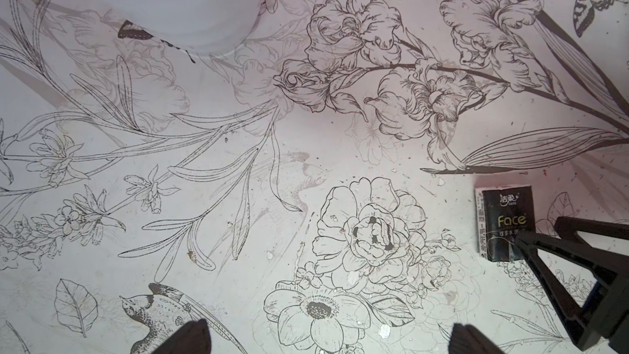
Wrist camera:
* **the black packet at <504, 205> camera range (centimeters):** 25.0
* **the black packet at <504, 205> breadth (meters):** 0.052
